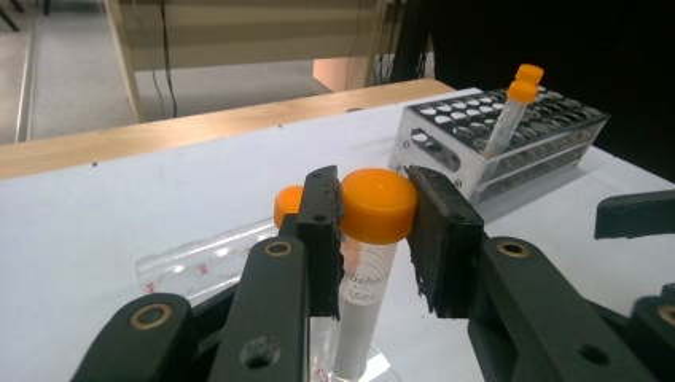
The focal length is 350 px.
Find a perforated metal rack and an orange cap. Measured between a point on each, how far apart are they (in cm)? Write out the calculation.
Perforated metal rack: at (446, 126), depth ≈ 32.3 cm
Orange cap: at (378, 193), depth ≈ 10.0 cm
Gap in the image plane ≈ 10.9 cm
Depth gap = 32.3 - 10.0 = 22.3 cm
Distance = √(gap in the image plane² + depth gap²) = √(10.9² + 22.3²) = 24.8 cm
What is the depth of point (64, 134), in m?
1.506
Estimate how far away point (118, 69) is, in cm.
212.0
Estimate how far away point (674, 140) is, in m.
0.853
